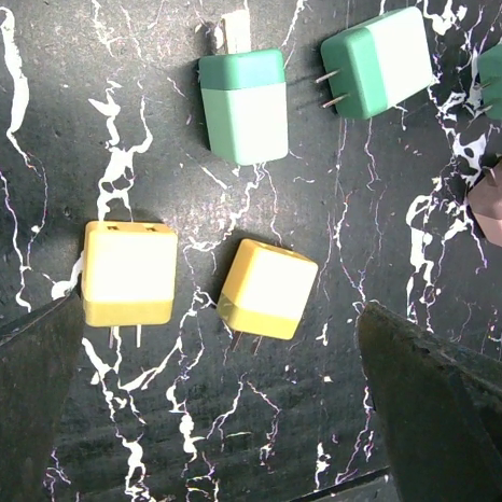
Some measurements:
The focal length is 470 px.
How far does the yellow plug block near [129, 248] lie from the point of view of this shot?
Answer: 20.8 cm.
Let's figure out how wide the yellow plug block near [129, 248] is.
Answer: 4.1 cm.
